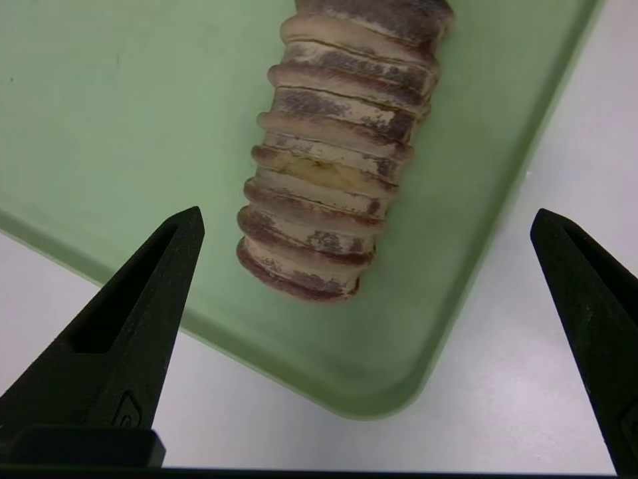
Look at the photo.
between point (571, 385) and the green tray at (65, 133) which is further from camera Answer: Probably the green tray at (65, 133).
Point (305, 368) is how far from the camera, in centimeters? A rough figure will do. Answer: The depth is 23 cm.
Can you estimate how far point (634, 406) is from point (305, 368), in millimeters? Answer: About 169 mm.
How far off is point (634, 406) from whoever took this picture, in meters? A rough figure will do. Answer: I'd estimate 0.07 m.
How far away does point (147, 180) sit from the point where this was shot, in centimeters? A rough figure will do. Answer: It's roughly 24 cm from the lens.
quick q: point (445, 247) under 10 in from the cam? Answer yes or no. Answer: yes
